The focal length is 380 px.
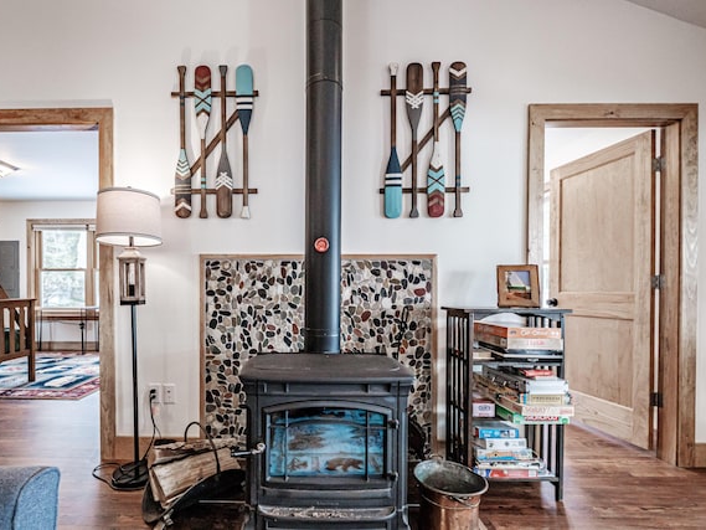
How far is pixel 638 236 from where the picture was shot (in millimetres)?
2473

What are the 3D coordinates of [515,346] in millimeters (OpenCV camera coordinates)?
(776, 393, 1860)

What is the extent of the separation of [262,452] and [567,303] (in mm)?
2497

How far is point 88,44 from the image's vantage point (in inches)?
86.7

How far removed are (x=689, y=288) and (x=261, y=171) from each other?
2.55 meters

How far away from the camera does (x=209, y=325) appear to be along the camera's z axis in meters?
2.20

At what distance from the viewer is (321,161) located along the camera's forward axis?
69.7 inches

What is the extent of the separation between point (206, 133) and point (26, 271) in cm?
524

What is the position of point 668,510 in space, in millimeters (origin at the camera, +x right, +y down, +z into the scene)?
(1468, 1147, 1837)

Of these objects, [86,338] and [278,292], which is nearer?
[278,292]

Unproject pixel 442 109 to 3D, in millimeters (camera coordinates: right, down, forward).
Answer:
(512, -894, 2223)

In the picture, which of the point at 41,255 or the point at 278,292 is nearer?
the point at 278,292

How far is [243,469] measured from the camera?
1.95 meters

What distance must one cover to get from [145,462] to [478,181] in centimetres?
245

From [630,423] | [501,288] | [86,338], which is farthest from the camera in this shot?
[86,338]

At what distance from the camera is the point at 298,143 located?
87.6 inches

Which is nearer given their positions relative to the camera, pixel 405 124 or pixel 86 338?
pixel 405 124

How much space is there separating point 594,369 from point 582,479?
3.05 ft

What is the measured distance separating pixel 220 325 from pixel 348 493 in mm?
1166

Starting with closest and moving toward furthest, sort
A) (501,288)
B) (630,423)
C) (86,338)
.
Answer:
(501,288) → (630,423) → (86,338)

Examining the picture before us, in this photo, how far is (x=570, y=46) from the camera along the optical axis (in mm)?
2249

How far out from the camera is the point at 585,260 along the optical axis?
2.82 meters

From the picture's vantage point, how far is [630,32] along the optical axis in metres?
2.25
